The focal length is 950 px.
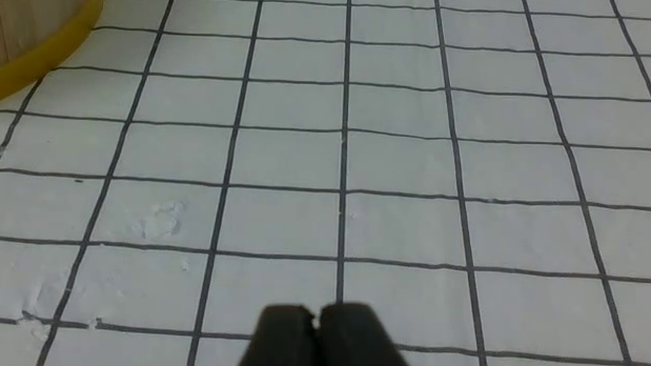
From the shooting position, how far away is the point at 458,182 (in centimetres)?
38.2

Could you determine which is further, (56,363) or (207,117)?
(207,117)

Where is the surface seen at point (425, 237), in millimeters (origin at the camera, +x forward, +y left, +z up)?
(357, -37, -20)

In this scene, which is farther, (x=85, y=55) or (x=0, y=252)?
(x=85, y=55)

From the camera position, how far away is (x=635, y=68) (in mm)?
454

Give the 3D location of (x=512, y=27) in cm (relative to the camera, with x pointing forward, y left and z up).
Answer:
(47.8, -9.3, 7.8)

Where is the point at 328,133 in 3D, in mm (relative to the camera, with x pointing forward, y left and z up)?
(404, -1, 21)

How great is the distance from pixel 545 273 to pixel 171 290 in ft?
0.432

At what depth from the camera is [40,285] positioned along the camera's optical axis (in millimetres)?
327

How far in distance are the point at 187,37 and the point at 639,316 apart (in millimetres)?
244

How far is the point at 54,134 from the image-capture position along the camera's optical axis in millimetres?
393

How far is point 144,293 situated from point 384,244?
89 millimetres

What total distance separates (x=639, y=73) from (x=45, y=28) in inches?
10.77

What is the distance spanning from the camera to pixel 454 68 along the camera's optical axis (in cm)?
44.7

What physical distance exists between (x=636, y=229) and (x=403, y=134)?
0.100 m

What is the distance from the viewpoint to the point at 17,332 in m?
0.311

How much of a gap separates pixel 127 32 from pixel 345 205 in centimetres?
16.2

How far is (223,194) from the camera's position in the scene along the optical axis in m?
0.369

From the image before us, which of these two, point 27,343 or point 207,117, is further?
point 207,117

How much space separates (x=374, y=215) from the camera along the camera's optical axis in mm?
365

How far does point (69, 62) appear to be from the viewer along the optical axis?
436 mm
